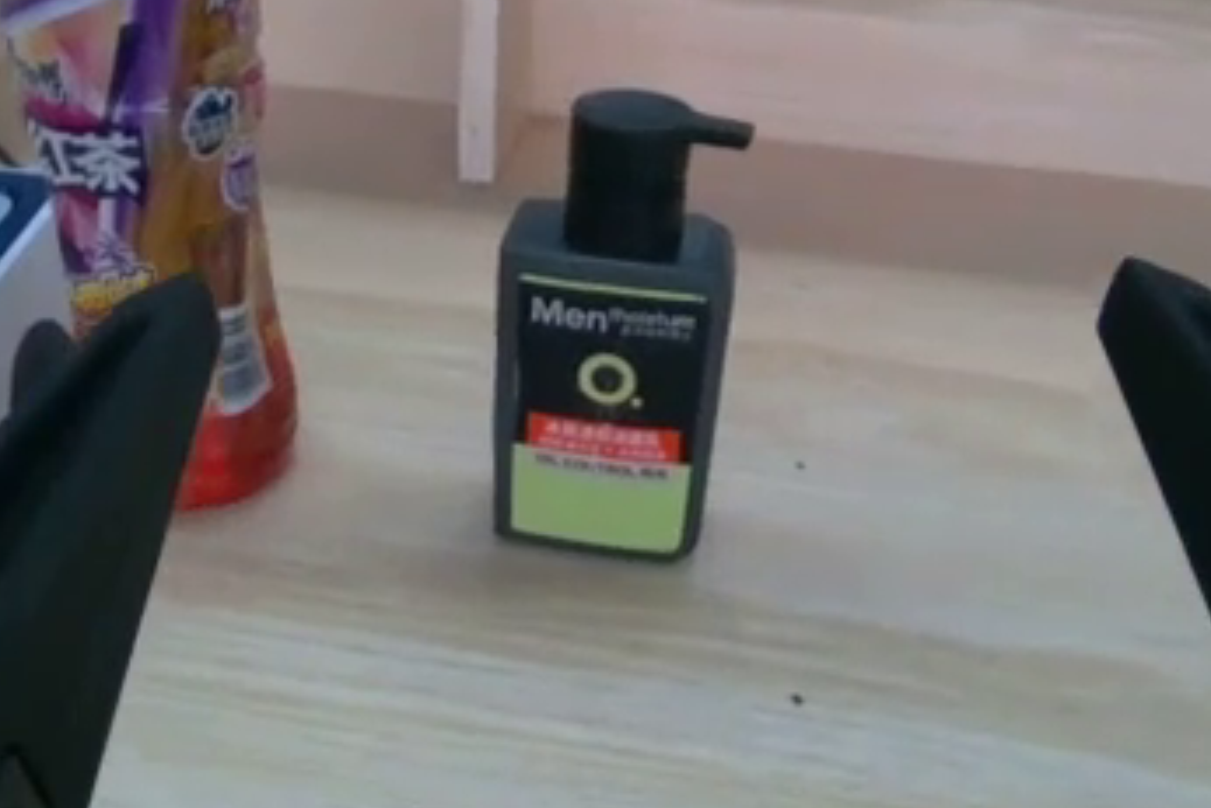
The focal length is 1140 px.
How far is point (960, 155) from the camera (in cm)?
62.1
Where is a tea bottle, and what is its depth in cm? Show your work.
Pixel: (134, 106)
Edges: (30, 126), (262, 97)
Size in pixels = √((262 − 30)² + (126 − 97)²) = 234 px
Physical size ≈ 5.9 cm
Depth = focal length × physical size ÷ size in pixels = 1140 × 5.9 ÷ 234 = 28.7 cm
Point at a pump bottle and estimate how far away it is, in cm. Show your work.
Pixel: (617, 351)
Edges: (499, 309), (729, 335)
Size in pixels = √((729 − 499)² + (335 − 309)²) = 231 px
Physical size ≈ 6.2 cm
Depth = focal length × physical size ÷ size in pixels = 1140 × 6.2 ÷ 231 = 30.6 cm
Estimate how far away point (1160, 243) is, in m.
0.54
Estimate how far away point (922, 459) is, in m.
0.40
